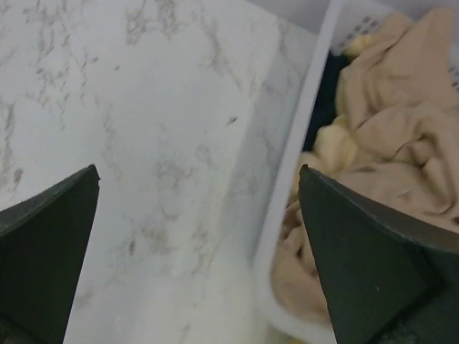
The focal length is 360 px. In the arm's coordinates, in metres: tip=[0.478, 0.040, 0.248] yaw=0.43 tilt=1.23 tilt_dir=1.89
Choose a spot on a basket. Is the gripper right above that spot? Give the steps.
Basket: at (353, 15)
Spot straight below the gripper: (132, 223)
Error right in the image: about 0.218 m
Error up in the image: about 0.217 m
Image right, in the arm's axes = (cos(yaw), sin(yaw)) = (cos(0.43), sin(0.43)) = (0.909, 0.417)
Image up, in the arm's axes = (-sin(yaw), cos(yaw)) = (-0.417, 0.909)
Move = error right * image right + error up * image up = 0.218 * (0.909, 0.417) + 0.217 * (-0.417, 0.909) = (0.108, 0.288) m
New position = tip + move = (0.478, 0.040) + (0.108, 0.288) = (0.586, 0.328) m
Length of the move = sqrt(0.108^2 + 0.288^2) = 0.308 m
Lined up (within 0.02 m)? 0.308 >= 0.02, so no
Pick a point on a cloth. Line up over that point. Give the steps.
Cloth: at (398, 146)
Spot straight below the gripper: (132, 223)
Error right in the image: about 0.233 m
Error up in the image: about 0.064 m
Image right, in the arm's axes = (cos(yaw), sin(yaw)) = (cos(0.43), sin(0.43)) = (0.909, 0.417)
Image up, in the arm's axes = (-sin(yaw), cos(yaw)) = (-0.417, 0.909)
Move = error right * image right + error up * image up = 0.233 * (0.909, 0.417) + 0.064 * (-0.417, 0.909) = (0.185, 0.155) m
New position = tip + move = (0.478, 0.040) + (0.185, 0.155) = (0.663, 0.195) m
Length of the move = sqrt(0.185^2 + 0.155^2) = 0.241 m
Lined up before moving (within 0.02 m)? 0.241 >= 0.02, so no
